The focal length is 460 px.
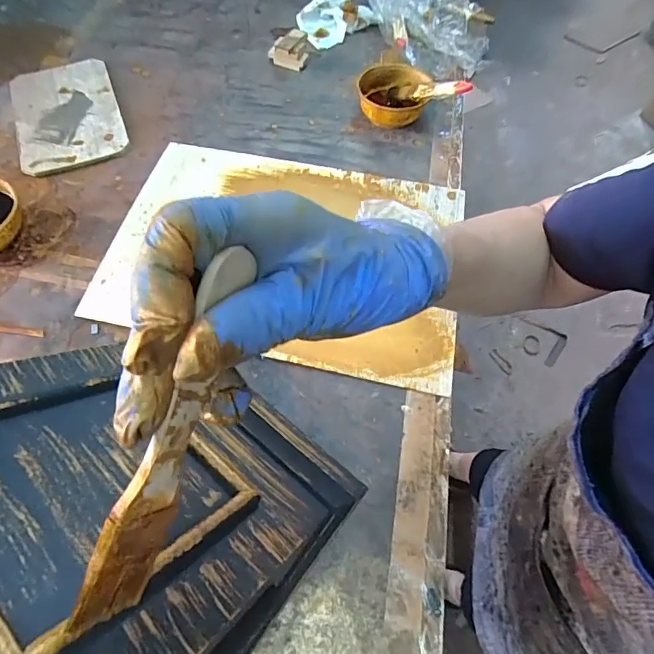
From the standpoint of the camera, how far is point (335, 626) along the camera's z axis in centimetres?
40.7

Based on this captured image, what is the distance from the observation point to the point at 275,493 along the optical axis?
0.937 feet

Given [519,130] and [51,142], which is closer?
[51,142]

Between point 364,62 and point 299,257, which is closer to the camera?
point 299,257

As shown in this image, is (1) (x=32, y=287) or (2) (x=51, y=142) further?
(2) (x=51, y=142)

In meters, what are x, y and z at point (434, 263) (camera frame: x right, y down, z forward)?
(0.045, -0.028, 0.199)

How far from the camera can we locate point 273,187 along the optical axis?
0.655 meters

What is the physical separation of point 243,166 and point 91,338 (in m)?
0.319

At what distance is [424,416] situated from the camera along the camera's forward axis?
502 millimetres

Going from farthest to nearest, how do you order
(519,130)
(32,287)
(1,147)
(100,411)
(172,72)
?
(519,130), (172,72), (1,147), (32,287), (100,411)

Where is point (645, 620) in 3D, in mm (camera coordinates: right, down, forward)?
(166, 153, 263)

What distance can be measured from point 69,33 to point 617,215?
97.1 cm

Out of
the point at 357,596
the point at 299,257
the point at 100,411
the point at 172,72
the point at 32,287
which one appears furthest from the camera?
the point at 172,72

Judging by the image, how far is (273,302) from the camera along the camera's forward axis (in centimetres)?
14.7

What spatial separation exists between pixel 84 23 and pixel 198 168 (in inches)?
17.87

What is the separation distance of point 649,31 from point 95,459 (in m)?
2.202

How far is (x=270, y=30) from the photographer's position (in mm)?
804

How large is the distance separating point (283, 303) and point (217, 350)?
2.7cm

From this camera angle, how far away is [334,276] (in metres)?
0.156

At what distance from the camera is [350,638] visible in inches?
15.87

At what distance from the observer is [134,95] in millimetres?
724

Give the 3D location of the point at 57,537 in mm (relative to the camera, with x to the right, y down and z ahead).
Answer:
(-116, 89, 194)

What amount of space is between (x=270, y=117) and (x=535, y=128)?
135.5cm
